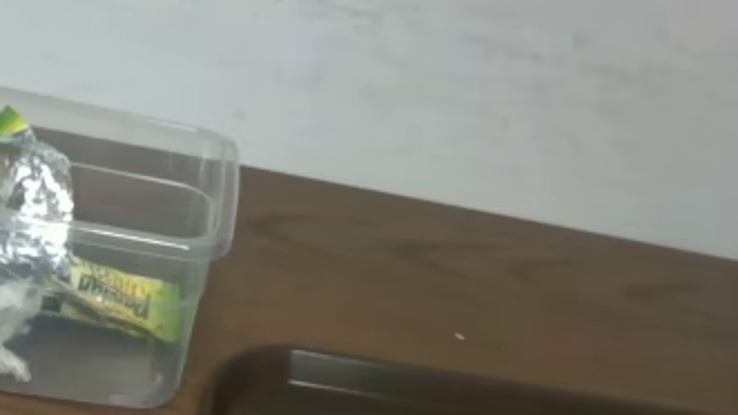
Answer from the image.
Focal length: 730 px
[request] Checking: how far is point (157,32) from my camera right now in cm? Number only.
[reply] 56.0
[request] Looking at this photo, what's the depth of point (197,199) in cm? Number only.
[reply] 39.2
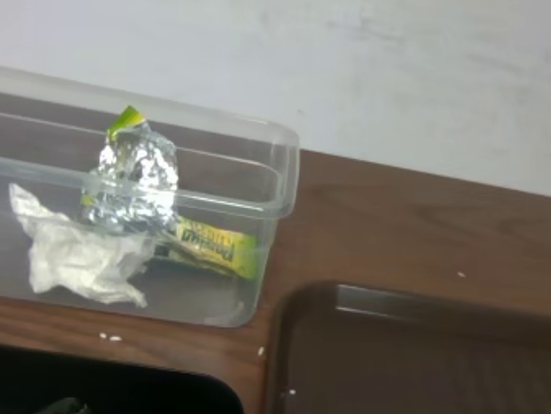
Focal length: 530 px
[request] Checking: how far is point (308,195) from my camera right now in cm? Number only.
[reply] 52.4
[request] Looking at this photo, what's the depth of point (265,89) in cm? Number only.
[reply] 59.3
